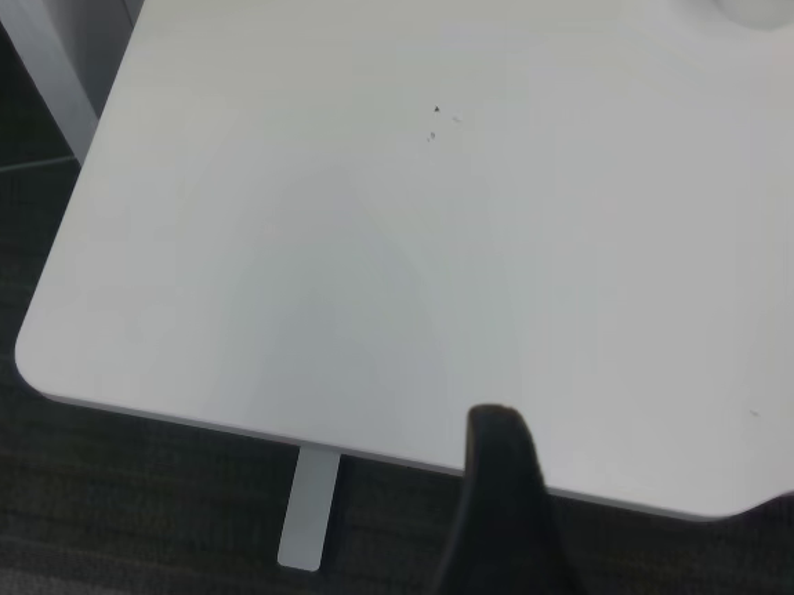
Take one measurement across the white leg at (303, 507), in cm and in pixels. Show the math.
Actual size ≈ 6.8 cm
Edge pixels: (288, 505), (329, 512)
Apparent size = √((329 - 288)² + (512 - 505)²) = 42 px
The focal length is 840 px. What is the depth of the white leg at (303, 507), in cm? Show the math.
Depth = focal length × actual size / apparent size = 840 × 6.8 / 42 = 136.0 cm
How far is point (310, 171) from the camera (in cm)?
54.7
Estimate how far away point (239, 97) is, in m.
0.571
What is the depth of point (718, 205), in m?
0.531
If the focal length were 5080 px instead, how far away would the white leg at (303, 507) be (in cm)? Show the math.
Depth = focal length × actual size / apparent size = 5080 × 6.8 / 42 = 822.5 cm
